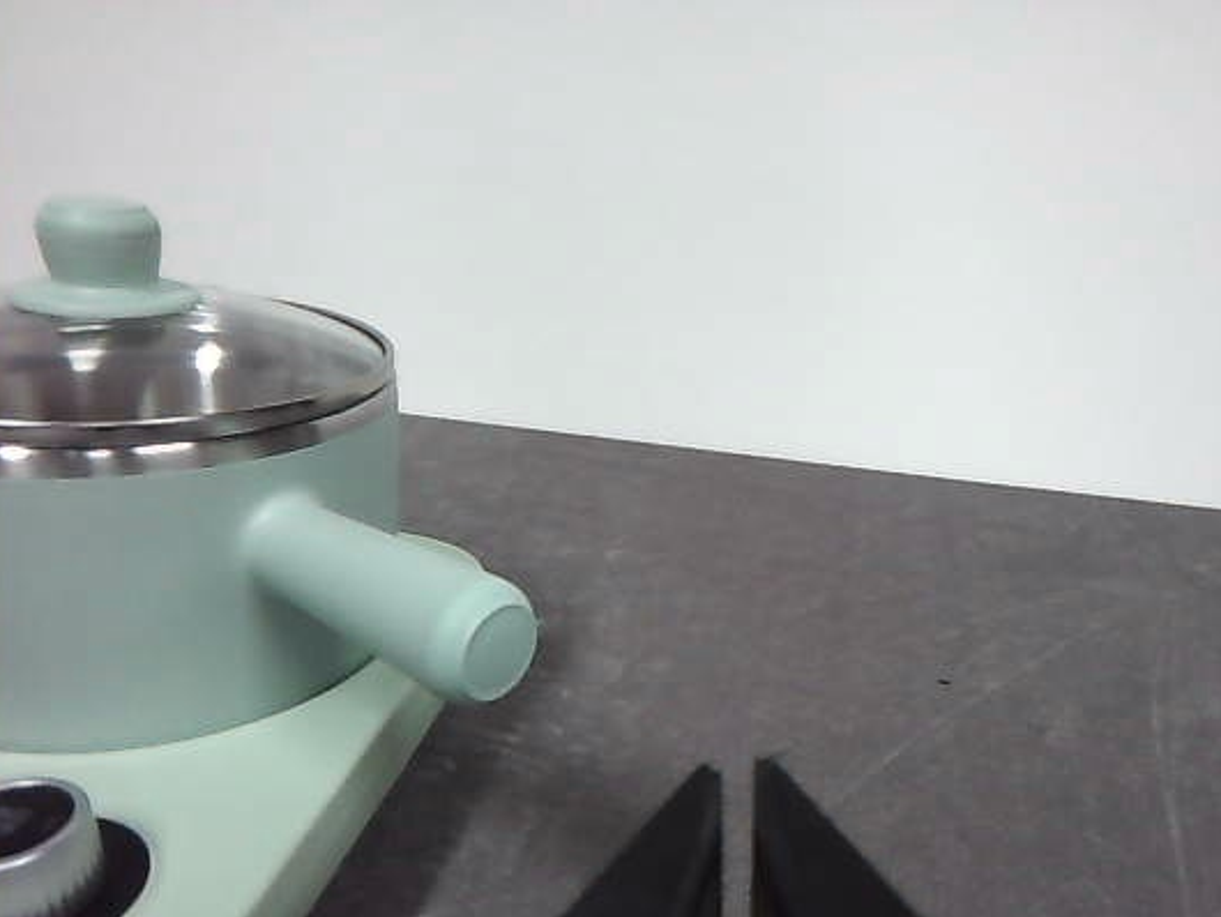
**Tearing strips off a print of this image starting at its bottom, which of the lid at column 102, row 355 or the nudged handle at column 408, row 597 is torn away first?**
the nudged handle

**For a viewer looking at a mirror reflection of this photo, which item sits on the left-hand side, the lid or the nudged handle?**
the nudged handle

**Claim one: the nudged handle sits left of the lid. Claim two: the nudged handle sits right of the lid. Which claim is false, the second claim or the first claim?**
the first claim

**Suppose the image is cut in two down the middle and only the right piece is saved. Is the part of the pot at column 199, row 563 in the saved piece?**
no

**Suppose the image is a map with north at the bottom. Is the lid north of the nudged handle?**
no

